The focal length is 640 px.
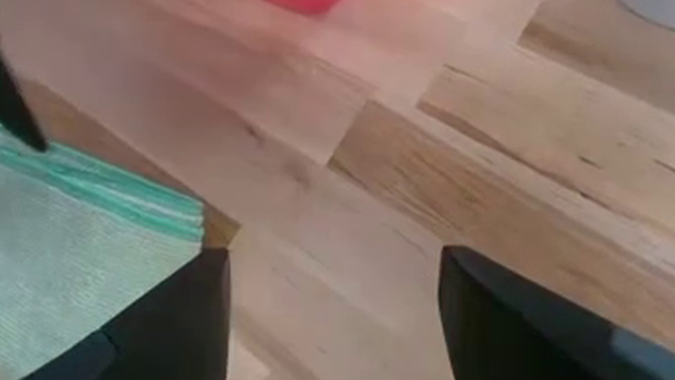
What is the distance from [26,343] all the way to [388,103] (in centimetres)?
21.4

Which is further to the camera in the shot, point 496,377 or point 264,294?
point 264,294

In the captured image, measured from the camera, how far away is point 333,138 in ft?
0.98

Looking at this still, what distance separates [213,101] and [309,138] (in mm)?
57

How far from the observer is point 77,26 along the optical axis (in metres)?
0.35

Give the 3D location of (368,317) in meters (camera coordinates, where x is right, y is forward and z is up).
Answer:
(0.013, 0.275, -0.054)

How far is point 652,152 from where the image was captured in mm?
263

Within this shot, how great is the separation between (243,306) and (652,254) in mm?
169

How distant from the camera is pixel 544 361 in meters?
0.07

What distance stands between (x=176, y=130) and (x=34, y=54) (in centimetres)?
11.4

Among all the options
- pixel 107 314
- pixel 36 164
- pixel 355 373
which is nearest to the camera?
pixel 355 373

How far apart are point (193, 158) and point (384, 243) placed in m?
0.10

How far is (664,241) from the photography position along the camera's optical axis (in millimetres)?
254

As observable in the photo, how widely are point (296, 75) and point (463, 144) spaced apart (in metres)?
0.09

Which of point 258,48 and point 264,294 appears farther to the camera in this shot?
point 258,48

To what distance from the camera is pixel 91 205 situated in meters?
0.32

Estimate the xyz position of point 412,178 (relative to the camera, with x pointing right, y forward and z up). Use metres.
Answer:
(0.032, 0.284, 0.005)

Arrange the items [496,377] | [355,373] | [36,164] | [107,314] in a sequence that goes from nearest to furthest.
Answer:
1. [496,377]
2. [355,373]
3. [107,314]
4. [36,164]

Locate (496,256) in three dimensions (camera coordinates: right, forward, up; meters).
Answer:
(0.064, 0.268, -0.027)

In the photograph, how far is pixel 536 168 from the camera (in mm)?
272

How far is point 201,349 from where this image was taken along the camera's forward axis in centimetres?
8.2

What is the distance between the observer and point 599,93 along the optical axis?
0.27 m

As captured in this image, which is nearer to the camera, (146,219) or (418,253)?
(418,253)
